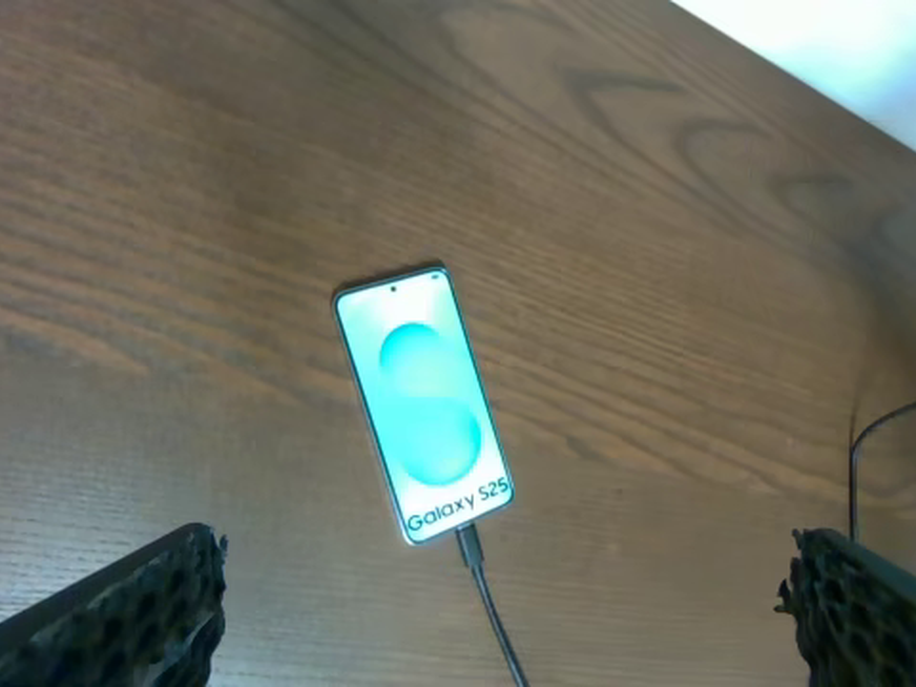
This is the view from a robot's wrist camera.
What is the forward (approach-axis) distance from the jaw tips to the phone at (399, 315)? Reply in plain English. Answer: Depth-wise, along the approach, the phone at (399, 315) lies in front of the fingers by 25 centimetres.
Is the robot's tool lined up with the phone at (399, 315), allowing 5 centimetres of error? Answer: Nope.
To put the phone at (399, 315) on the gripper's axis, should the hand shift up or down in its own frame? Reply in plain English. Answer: In the end effector's frame, the vertical direction toward the phone at (399, 315) is down.
